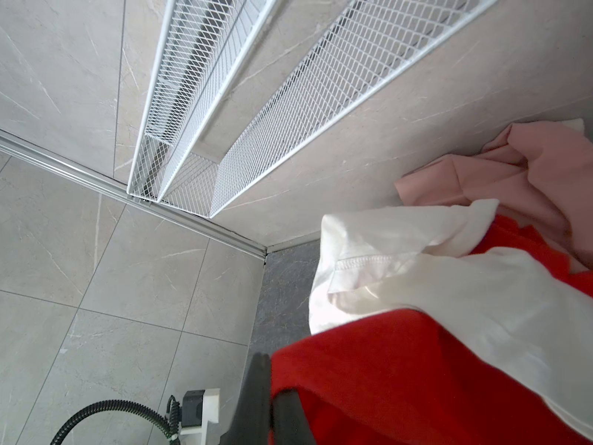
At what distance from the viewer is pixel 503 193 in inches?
12.04

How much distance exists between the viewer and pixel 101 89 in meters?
0.348

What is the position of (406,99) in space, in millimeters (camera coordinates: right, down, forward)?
(125, -134, 307)

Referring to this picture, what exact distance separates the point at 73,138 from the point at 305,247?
0.560 metres

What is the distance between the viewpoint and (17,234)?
488 mm

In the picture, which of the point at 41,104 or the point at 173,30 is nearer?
the point at 173,30

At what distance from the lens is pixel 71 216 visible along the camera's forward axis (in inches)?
21.79

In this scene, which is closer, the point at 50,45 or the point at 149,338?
the point at 50,45

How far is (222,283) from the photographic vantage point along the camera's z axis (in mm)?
752

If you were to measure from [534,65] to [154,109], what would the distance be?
16.56 inches

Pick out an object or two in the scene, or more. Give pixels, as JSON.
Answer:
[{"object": "white wire basket", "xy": [275, 96]}, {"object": "cloth", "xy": [390, 385]}]

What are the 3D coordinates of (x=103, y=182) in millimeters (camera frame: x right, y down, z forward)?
(-503, -97, 594)

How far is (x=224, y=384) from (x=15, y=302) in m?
0.526

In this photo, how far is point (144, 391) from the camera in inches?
22.50

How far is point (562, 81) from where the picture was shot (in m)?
0.270

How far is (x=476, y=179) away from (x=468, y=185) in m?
0.011

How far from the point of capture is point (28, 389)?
1.483 ft

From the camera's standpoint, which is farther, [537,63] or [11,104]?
[11,104]
